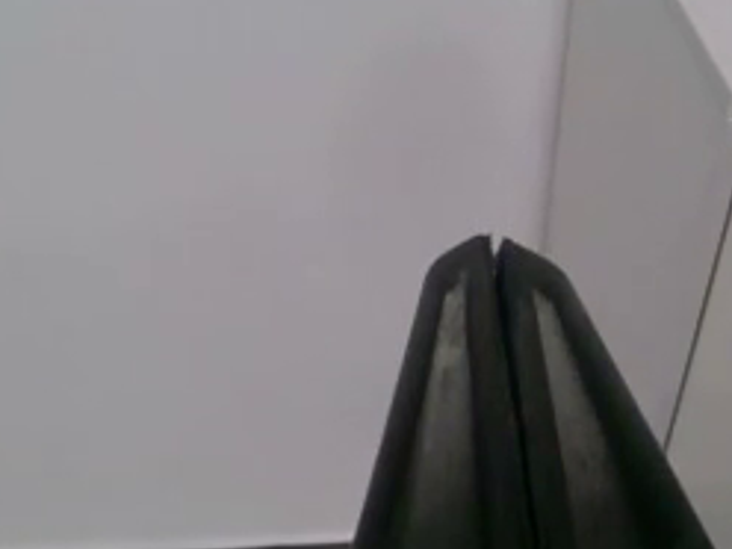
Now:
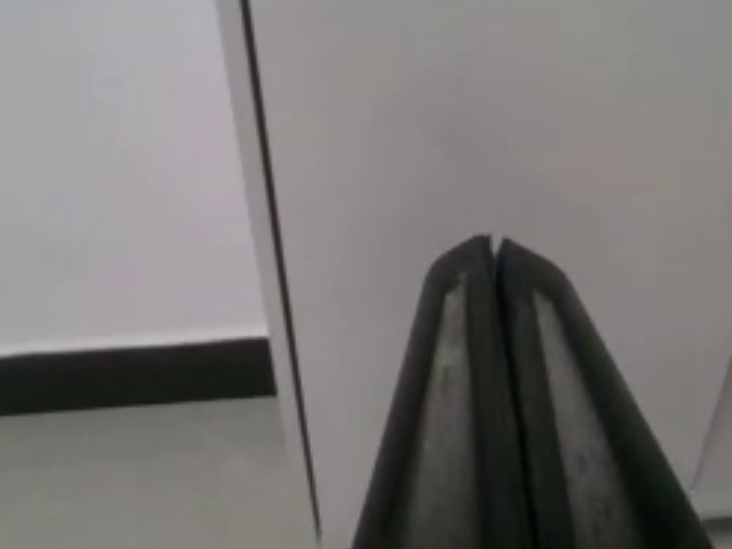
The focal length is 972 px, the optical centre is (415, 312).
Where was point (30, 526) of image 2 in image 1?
out of view
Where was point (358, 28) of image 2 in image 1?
out of view
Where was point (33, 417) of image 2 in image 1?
out of view
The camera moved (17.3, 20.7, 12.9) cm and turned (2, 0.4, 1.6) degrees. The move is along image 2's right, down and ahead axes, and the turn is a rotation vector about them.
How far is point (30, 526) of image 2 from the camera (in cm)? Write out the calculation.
Same point in image 1: out of view, so can't triangulate
Estimated depth ~ 69.7 cm
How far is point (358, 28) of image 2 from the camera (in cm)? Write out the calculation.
Same point in image 1: out of view, so can't triangulate
Estimated depth ~ 31.8 cm
